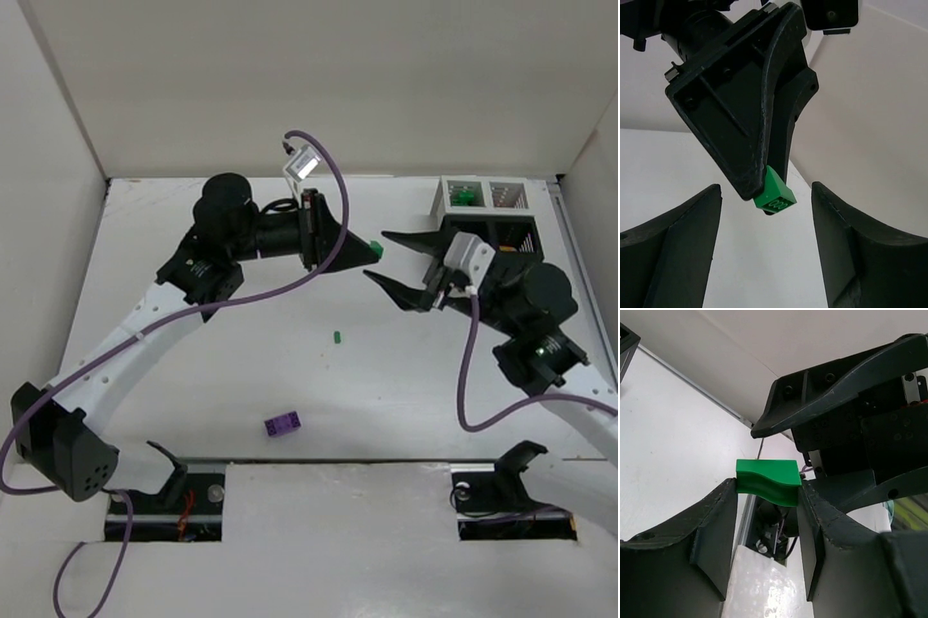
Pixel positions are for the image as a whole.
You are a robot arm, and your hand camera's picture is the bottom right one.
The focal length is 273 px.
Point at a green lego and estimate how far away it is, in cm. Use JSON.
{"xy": [768, 481], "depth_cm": 13.6}
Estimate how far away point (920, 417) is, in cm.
18.0
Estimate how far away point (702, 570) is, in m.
0.08
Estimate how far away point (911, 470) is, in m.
0.18
